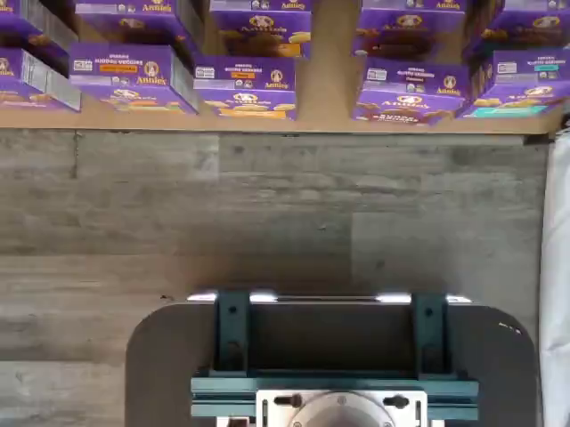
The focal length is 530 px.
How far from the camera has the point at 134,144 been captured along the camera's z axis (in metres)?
1.002

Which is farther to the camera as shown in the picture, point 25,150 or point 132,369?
point 25,150

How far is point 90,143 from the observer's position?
1004mm

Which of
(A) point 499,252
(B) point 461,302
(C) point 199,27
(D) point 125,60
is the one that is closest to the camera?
(B) point 461,302

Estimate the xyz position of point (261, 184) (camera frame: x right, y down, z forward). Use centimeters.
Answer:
(-5.8, -7.2, 99.5)

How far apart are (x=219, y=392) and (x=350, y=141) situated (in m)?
0.544

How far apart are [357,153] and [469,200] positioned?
0.222m

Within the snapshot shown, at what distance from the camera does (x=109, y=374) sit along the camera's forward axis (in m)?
1.006

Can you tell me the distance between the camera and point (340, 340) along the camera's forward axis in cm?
66.2

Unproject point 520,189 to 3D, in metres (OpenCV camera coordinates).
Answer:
(0.414, -0.060, 0.981)

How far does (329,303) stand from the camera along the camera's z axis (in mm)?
669

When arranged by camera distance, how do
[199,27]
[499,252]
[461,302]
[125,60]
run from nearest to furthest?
[461,302]
[125,60]
[199,27]
[499,252]

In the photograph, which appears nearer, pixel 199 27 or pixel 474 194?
pixel 199 27

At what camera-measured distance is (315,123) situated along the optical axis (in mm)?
920

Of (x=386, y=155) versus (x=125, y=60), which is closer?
(x=125, y=60)

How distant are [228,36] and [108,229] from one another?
0.428 m

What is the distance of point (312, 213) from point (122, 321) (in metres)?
0.406

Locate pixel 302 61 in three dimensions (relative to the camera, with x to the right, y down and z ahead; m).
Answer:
(0.017, -0.276, 0.920)

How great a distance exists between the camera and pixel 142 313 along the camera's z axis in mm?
1003

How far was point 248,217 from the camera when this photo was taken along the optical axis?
996 millimetres

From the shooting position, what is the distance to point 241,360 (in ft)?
2.077

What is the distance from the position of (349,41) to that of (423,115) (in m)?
0.194

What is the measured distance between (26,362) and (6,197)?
12.19 inches
